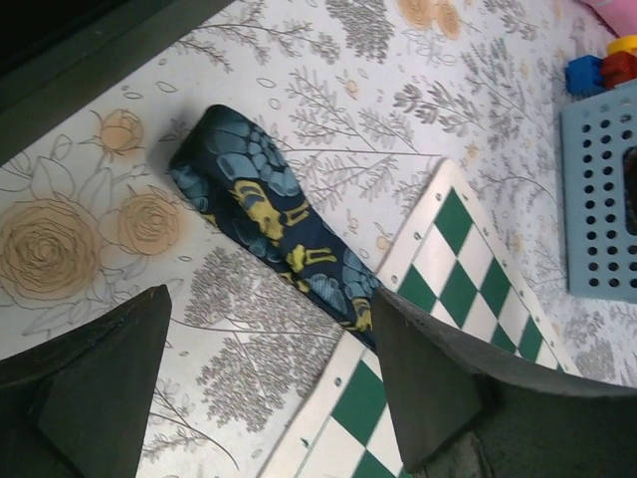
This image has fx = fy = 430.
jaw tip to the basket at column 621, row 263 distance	39 centimeters
